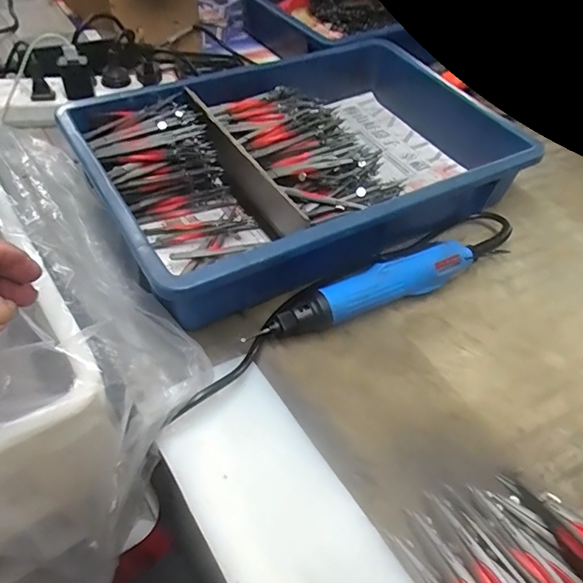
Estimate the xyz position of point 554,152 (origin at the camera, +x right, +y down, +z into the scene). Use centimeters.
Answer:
(34.9, -18.3, 63.3)

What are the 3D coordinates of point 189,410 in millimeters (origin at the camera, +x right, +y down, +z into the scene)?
(-72, 84, 340)

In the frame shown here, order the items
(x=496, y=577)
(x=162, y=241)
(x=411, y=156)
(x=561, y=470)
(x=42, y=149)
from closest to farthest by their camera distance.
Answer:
(x=496, y=577) → (x=561, y=470) → (x=162, y=241) → (x=42, y=149) → (x=411, y=156)

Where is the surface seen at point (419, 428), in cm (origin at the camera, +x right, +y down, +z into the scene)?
(9.9, 10.6, 36.7)

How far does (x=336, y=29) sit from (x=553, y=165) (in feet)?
1.520

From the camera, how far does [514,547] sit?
298 millimetres

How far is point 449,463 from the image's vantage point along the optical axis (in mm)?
348

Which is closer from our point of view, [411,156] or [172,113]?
[172,113]

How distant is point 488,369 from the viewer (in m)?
0.411

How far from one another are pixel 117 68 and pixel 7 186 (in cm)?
31.7

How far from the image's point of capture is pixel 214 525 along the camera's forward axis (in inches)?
11.86

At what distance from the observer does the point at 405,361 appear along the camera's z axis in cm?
40.9

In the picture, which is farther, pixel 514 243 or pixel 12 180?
pixel 514 243

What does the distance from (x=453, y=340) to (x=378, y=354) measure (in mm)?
74

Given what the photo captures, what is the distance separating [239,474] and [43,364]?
0.210m

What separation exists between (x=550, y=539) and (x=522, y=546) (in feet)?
0.075

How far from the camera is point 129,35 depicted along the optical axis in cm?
61.4

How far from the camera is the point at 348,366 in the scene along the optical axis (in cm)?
39.8

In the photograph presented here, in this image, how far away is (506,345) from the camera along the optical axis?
42.8 cm

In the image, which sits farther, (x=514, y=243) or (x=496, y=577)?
(x=514, y=243)

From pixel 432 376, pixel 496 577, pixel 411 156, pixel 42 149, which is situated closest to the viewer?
pixel 496 577

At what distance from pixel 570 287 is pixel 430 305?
15.3 centimetres

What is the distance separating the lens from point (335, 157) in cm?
46.2
